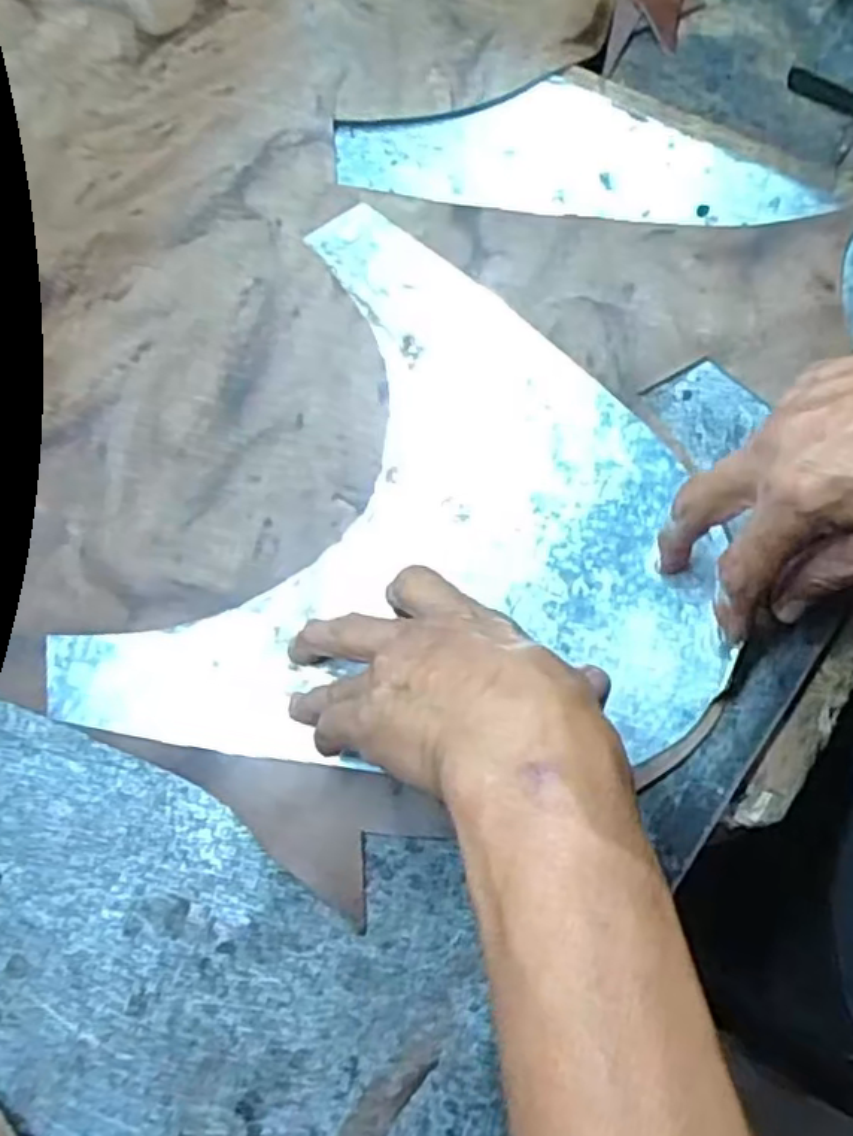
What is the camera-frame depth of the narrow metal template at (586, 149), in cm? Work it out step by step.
Edge pixels: (333, 149), (836, 194)
True size across the view ≈ 28.0 cm
Apparent size = sqrt((836 - 333)^2 + (194 - 149)^2) = 505 px
Focal length ≈ 870 px
Distance from the camera = focal length * true size / apparent size = 870 * 28.0 / 505 = 48.2 cm
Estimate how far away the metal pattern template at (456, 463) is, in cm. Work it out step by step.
Edge pixels: (49, 710), (724, 537)
True size across the view ≈ 33.7 cm
Apparent size = sqrt((724 - 49)^2 + (710 - 537)^2) = 697 px
Distance from the camera = focal length * true size / apparent size = 870 * 33.7 / 697 = 42.1 cm
